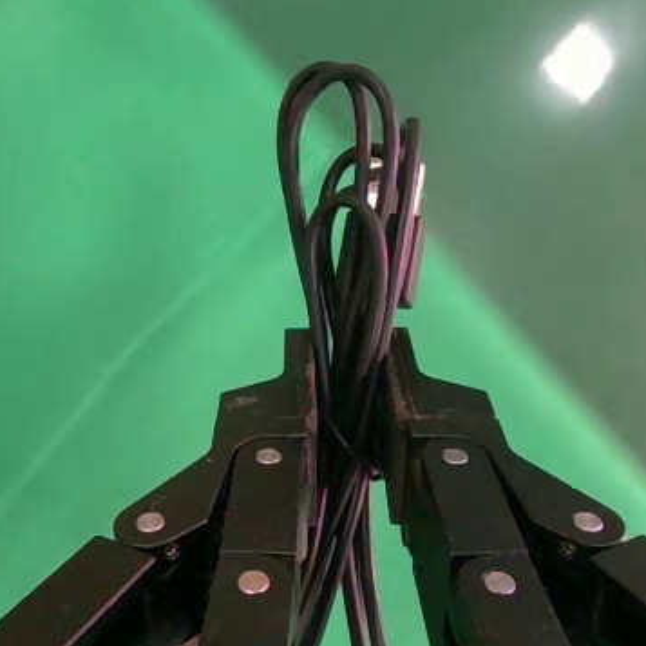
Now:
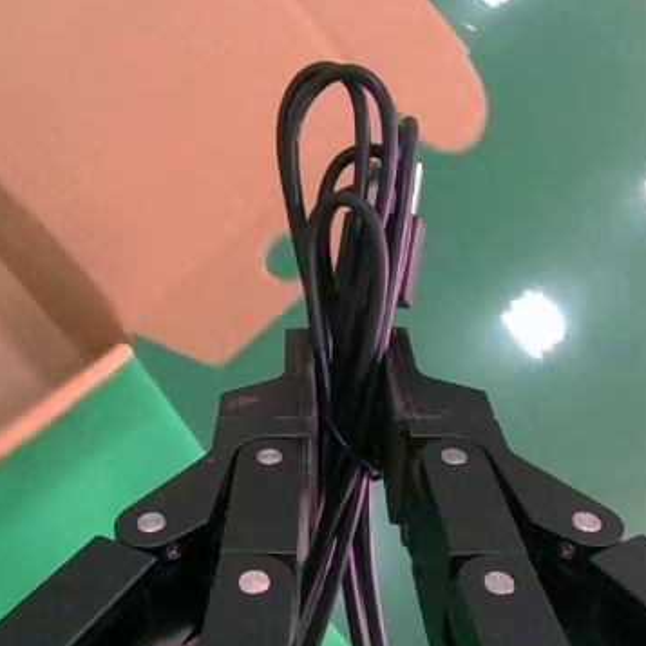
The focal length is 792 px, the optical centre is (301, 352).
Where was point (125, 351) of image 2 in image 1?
out of view
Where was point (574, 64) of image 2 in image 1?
out of view
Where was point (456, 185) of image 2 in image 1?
out of view
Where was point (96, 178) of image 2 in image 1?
out of view
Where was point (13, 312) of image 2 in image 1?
out of view
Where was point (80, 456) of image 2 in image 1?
out of view
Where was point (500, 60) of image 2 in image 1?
out of view
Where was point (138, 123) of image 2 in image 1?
out of view
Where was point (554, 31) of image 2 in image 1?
out of view
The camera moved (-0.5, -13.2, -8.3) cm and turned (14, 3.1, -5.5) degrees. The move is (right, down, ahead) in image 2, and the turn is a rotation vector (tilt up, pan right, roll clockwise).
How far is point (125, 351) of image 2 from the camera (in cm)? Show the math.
Match in image 1: out of view, so can't triangulate
Estimated depth ~ 40.7 cm
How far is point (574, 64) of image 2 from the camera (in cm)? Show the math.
Match in image 1: out of view, so can't triangulate
Estimated depth ~ 94.2 cm
